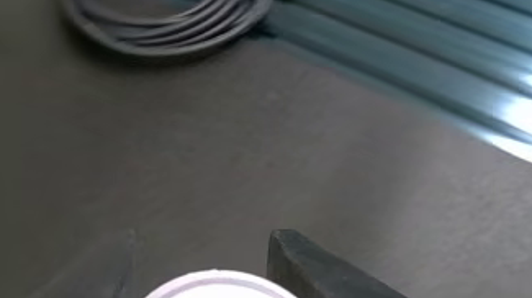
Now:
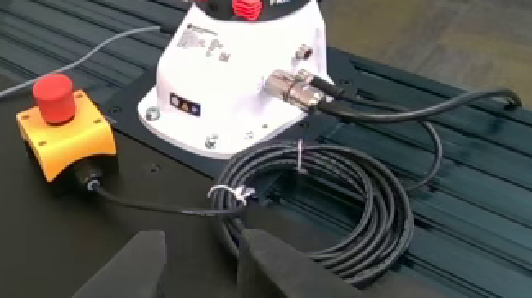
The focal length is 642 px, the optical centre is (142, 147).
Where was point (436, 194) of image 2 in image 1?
out of view
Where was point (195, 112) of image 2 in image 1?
out of view
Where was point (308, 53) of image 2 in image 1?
out of view
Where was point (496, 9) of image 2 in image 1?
out of view
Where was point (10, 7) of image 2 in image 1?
out of view
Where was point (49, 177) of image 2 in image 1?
out of view
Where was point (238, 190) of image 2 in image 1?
out of view
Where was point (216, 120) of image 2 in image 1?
out of view
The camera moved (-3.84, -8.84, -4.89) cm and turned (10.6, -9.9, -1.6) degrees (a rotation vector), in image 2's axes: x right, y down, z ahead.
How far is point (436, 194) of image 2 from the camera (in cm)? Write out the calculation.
In image 1: out of view, so can't triangulate
Depth by eye ≈ 57.3 cm
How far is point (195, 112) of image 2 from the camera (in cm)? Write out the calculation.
In image 1: out of view, so can't triangulate
Depth by eye ≈ 63.9 cm
